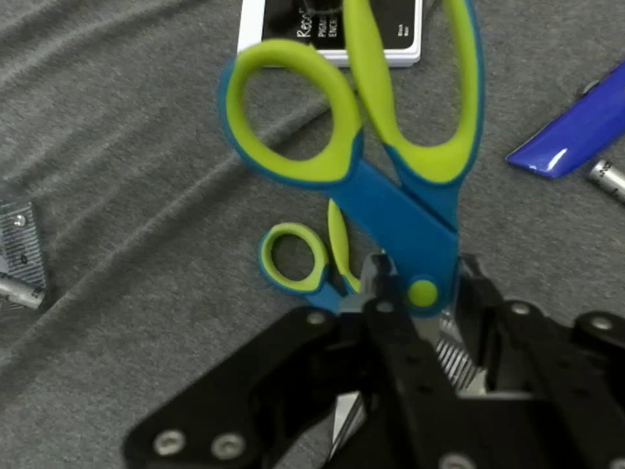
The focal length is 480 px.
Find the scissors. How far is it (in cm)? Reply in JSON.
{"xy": [312, 287], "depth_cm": 28.4}
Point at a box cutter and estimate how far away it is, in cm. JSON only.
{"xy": [616, 101], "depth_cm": 28.6}
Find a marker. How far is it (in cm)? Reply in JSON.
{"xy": [621, 186], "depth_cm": 28.0}
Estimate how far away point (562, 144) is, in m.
0.287
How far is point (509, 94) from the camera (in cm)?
30.7
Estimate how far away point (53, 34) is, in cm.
35.0
